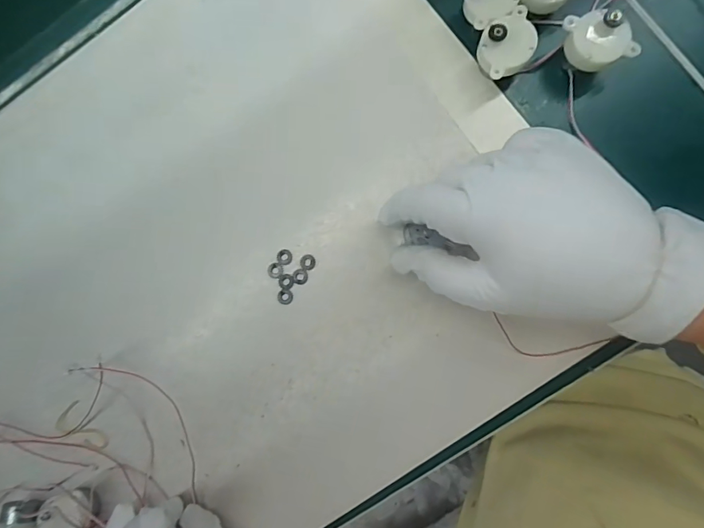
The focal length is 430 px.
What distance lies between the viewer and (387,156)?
0.301 metres

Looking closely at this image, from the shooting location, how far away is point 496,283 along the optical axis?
0.741ft

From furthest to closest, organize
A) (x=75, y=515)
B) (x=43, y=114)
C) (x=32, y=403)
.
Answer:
(x=32, y=403)
(x=43, y=114)
(x=75, y=515)

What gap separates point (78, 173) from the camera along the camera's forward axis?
297mm

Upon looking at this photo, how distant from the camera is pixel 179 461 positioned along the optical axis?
0.934 feet

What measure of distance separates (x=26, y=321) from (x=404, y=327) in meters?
0.282

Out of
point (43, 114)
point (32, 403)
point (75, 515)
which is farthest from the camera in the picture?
point (32, 403)

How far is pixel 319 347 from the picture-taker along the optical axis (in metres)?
0.290

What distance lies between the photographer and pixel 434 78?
0.987 feet

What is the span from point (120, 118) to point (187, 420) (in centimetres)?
23.5

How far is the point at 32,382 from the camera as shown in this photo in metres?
0.324

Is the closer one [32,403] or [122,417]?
[122,417]

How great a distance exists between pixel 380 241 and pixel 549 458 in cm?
16.5

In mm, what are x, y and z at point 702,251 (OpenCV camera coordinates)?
(150, -5, 203)

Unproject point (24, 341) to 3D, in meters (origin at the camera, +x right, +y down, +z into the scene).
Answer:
(-0.254, 0.060, 0.312)

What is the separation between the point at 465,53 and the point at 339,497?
1.001ft

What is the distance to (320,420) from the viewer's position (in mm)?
285

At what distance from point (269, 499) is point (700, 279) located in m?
0.265

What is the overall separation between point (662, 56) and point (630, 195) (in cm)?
13.9

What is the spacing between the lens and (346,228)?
0.967 feet

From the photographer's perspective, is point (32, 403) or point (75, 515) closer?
point (75, 515)

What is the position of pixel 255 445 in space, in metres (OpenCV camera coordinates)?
(-0.065, 0.122, 0.285)
